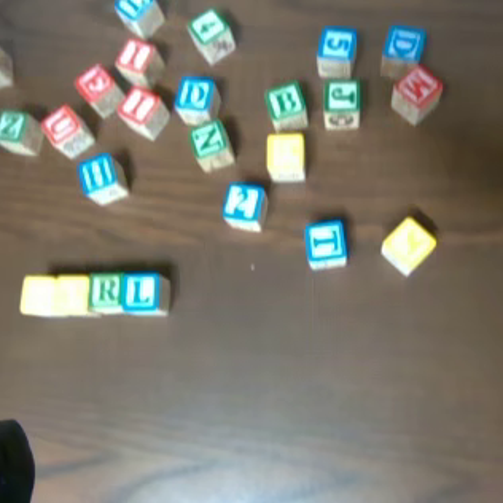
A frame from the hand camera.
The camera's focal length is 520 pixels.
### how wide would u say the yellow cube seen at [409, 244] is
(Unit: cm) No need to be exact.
About 3 cm

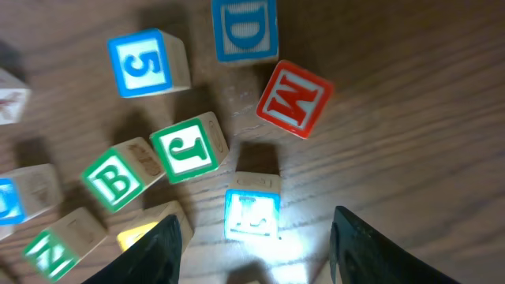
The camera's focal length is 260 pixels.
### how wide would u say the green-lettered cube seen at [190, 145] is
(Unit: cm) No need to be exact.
About 4 cm

